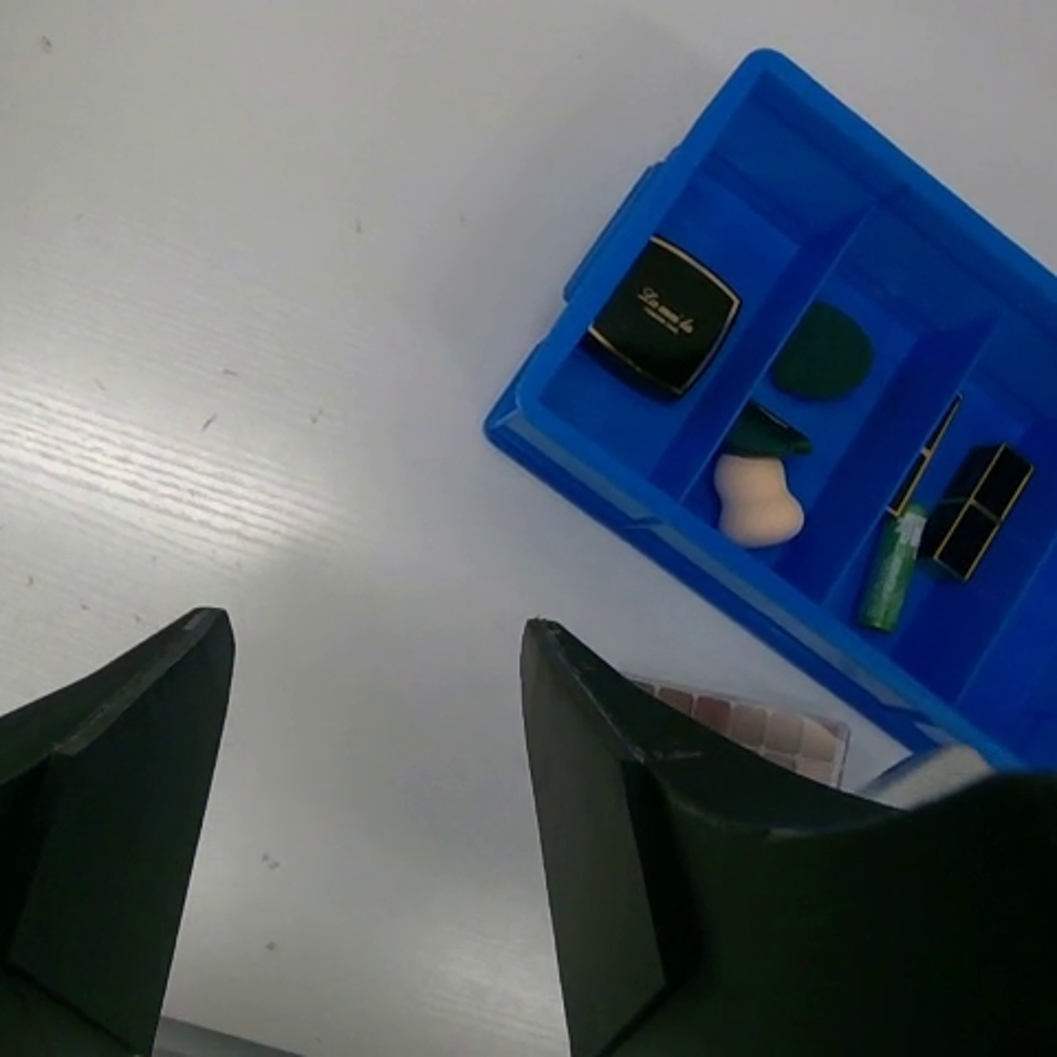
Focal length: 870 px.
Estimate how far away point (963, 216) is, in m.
0.376
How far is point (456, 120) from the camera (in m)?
0.430
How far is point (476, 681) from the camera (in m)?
0.425
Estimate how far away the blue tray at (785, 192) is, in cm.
38.6
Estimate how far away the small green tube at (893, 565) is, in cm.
44.8
